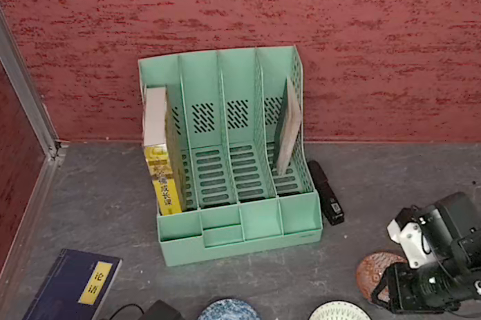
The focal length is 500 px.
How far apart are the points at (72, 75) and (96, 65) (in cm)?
6.6
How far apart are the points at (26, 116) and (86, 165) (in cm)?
17.2
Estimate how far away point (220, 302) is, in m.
0.908
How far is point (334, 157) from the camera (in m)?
1.218
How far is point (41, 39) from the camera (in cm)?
104.6
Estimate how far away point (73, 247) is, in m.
1.041
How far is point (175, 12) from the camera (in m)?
0.989
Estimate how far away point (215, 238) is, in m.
1.008
